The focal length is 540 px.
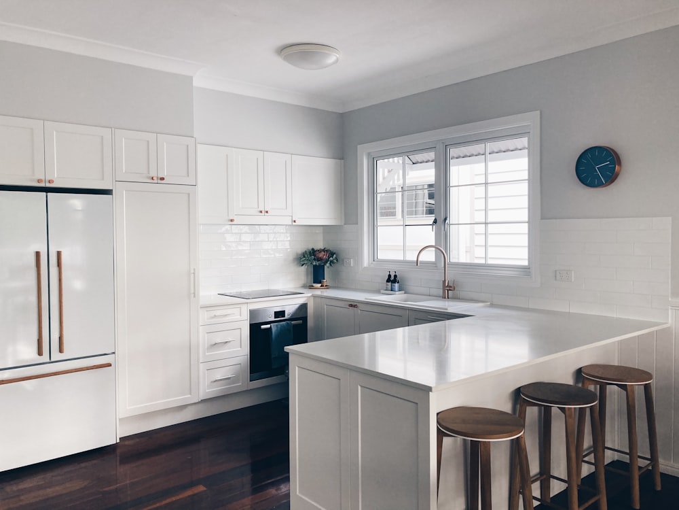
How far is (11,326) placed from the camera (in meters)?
3.40

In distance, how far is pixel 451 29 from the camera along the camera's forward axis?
354 cm

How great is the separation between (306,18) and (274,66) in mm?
1031

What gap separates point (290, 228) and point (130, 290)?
1.96 metres

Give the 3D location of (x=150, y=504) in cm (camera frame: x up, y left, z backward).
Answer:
(-137, 104, -297)

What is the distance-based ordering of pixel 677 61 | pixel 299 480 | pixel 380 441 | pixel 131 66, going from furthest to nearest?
pixel 131 66, pixel 677 61, pixel 299 480, pixel 380 441

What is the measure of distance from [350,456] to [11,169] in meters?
2.78

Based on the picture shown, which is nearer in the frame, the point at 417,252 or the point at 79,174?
the point at 79,174

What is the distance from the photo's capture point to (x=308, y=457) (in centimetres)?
262

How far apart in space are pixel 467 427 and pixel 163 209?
9.33 feet

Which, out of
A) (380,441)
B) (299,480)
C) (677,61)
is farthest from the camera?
(677,61)

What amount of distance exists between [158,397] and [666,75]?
406 cm

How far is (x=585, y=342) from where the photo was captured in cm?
272

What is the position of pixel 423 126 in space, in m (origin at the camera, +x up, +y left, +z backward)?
(1.12, -0.73, -4.71)

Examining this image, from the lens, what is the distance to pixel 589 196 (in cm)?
361

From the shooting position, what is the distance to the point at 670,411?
3.30 m

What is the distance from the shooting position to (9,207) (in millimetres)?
3363

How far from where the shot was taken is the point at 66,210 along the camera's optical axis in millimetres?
3574

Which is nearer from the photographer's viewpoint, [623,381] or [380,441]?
[380,441]

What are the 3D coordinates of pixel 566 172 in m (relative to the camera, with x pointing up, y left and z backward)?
(0.57, -1.57, -3.73)

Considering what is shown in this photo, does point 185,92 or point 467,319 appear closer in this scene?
point 467,319

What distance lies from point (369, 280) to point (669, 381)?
2.68m

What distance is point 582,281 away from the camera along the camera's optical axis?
143 inches
